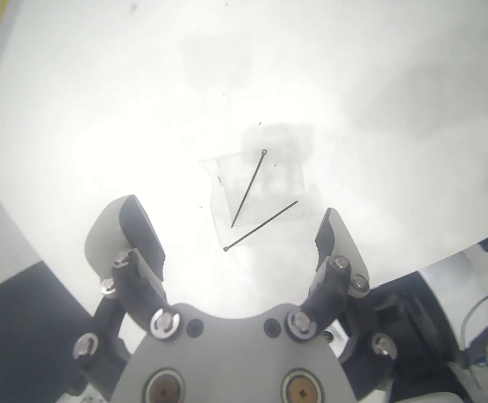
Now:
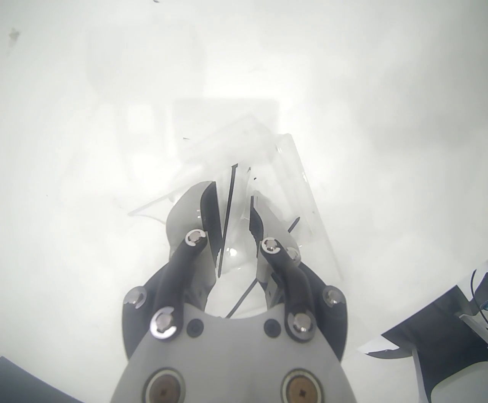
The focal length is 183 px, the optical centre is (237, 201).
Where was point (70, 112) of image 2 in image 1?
[158, 64]
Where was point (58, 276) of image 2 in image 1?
[111, 181]
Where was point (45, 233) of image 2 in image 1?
[114, 145]
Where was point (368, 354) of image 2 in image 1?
hidden
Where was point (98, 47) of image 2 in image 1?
[186, 27]
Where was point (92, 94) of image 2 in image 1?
[174, 55]
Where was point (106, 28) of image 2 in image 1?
[194, 16]
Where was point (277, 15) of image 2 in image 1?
[298, 25]
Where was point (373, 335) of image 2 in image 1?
hidden
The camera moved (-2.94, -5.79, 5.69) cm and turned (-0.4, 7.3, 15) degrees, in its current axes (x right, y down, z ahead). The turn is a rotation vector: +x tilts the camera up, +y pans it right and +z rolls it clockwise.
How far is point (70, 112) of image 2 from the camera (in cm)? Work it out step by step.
Same point in image 1: (158, 64)
Lens distortion: too large to triangulate
Depth ≈ 11.9 cm
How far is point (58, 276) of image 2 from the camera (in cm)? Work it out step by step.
Same point in image 1: (111, 181)
Lens distortion: too large to triangulate
Depth ≈ 17.9 cm
